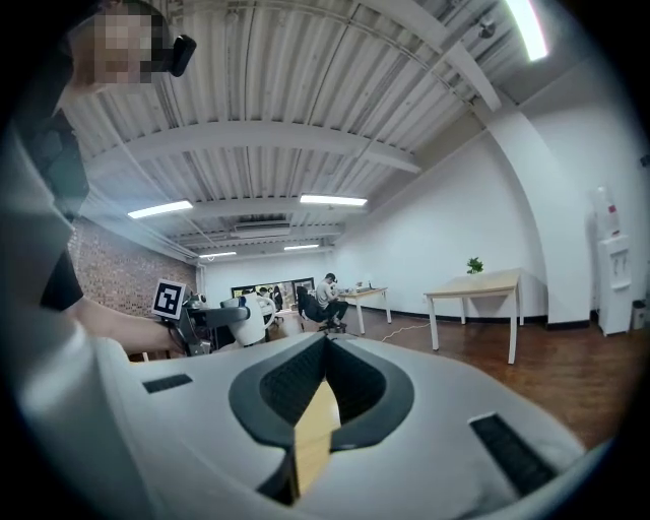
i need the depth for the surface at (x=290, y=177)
2.292 m
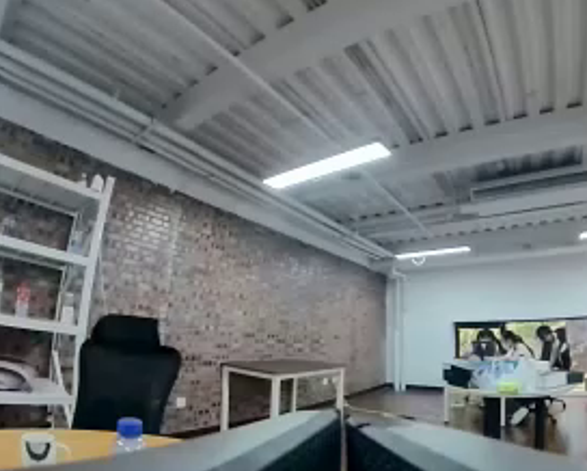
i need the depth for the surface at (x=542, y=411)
1.567 m
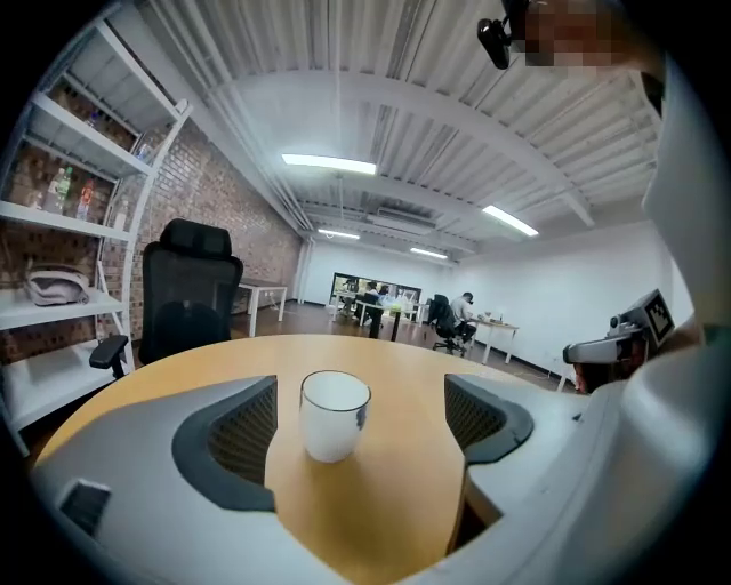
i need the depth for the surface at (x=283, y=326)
2.645 m
